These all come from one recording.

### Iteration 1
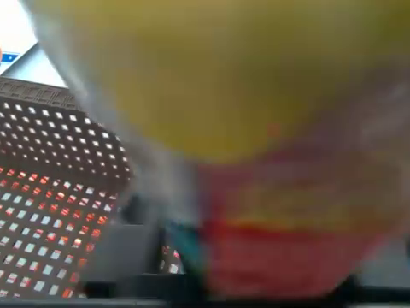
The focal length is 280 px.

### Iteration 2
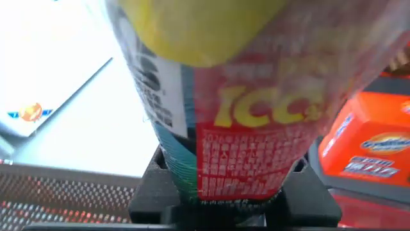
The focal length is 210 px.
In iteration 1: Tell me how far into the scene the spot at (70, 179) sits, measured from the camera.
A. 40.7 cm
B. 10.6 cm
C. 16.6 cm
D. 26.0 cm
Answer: D
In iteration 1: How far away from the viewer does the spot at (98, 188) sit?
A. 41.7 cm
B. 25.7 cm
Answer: B
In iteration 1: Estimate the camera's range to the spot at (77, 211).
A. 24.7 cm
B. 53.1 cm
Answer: A
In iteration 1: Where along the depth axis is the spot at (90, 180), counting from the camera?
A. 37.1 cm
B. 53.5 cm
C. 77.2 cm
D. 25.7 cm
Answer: D
